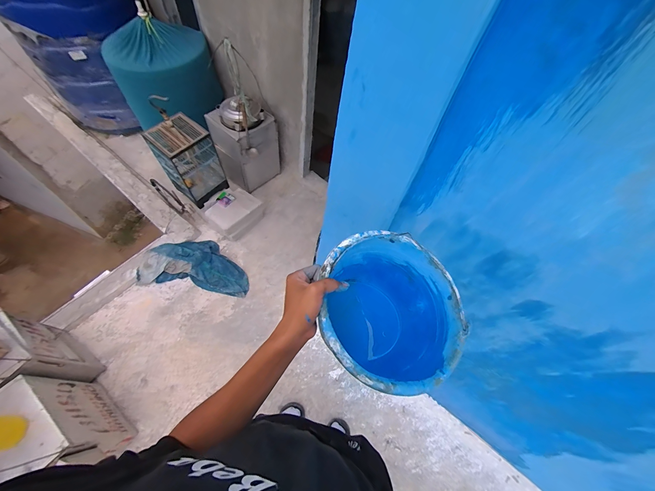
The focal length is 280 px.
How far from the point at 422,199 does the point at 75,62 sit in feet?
7.373

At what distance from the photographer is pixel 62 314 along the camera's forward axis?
4.668ft

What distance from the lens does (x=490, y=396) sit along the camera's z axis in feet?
3.331

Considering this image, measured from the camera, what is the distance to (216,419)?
383 mm

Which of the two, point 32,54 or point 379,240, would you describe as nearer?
point 379,240

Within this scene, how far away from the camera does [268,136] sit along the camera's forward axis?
1.726 m

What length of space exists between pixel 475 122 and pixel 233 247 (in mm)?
1537

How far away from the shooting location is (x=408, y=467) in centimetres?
128.7

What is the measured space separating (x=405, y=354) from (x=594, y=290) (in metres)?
0.353

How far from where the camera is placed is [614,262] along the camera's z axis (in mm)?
453

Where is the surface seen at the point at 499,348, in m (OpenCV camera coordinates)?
(0.476, 0.284, 0.781)

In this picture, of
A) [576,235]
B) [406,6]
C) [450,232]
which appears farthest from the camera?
[450,232]

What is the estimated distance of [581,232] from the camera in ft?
1.486

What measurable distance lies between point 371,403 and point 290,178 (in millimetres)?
1501

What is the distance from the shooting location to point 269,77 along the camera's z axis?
1668 millimetres

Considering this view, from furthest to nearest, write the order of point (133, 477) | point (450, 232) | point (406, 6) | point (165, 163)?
point (165, 163)
point (450, 232)
point (406, 6)
point (133, 477)

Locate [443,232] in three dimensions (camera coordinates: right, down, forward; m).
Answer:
(0.264, -0.029, 0.640)

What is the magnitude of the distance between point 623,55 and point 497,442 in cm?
150.1

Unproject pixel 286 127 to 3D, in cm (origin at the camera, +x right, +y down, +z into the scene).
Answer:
(-26.5, -76.0, 182.4)

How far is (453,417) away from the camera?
1.390m

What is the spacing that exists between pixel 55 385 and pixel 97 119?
1837 mm

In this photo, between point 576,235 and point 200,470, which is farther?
point 576,235

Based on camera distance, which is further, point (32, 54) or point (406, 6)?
point (32, 54)
